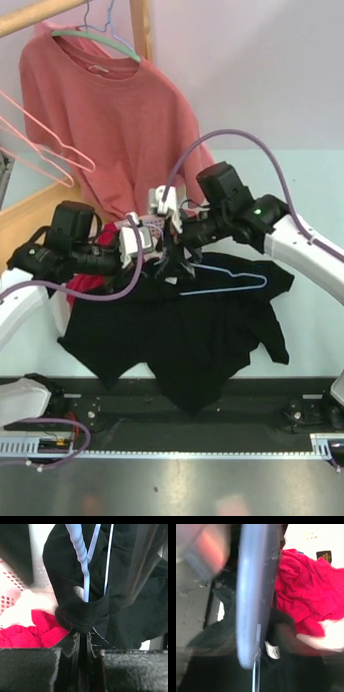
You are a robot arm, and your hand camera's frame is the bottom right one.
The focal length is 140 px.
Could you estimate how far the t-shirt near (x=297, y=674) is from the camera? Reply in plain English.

I'd estimate 5.9 centimeters.

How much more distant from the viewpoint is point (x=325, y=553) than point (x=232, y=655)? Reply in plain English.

Estimated 24.5 centimeters.

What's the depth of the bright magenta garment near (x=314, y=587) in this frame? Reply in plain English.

32.0 centimeters.

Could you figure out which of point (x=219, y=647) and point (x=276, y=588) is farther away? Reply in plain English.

It's point (x=276, y=588).

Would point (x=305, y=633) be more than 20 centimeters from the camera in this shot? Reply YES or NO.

YES

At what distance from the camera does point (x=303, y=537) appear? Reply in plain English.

That's 33.6 centimeters.

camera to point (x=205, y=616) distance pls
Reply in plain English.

Approximately 40.8 centimeters.

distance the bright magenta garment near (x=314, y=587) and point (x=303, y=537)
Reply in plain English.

approx 13.0 centimeters

